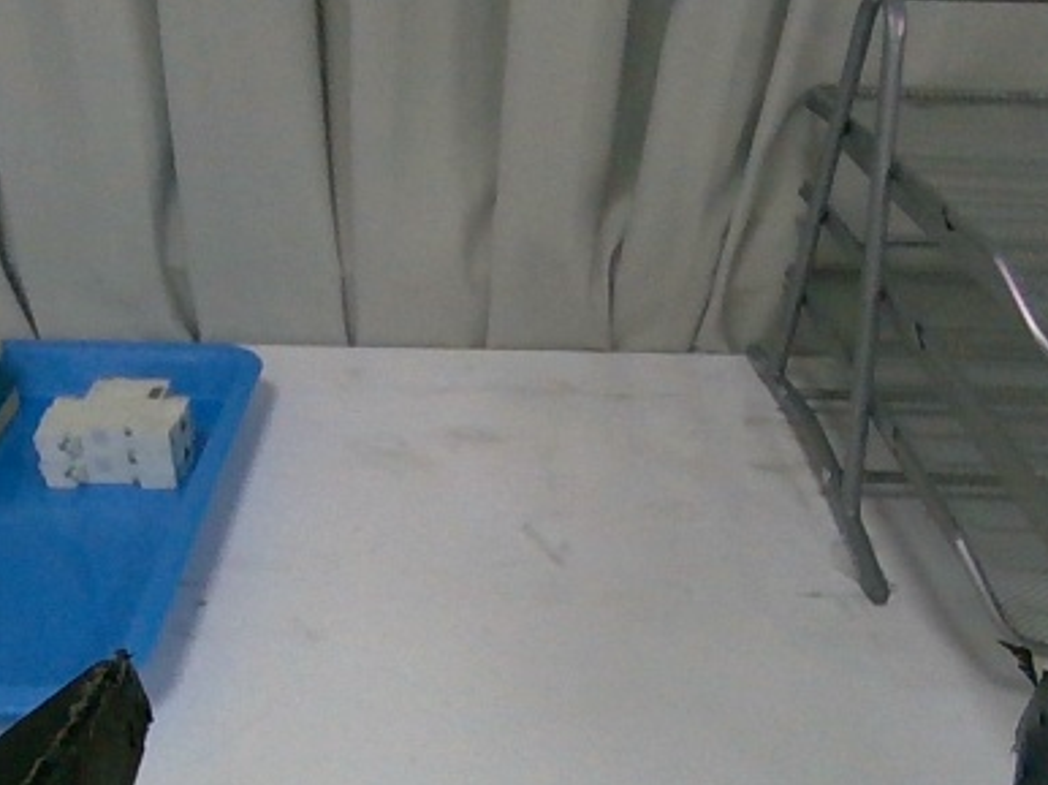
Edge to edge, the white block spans 8.2 centimeters.
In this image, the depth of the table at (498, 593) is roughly 53.1 centimeters.
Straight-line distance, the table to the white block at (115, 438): 22.3 centimeters.
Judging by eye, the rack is 53.8 centimeters from the camera.
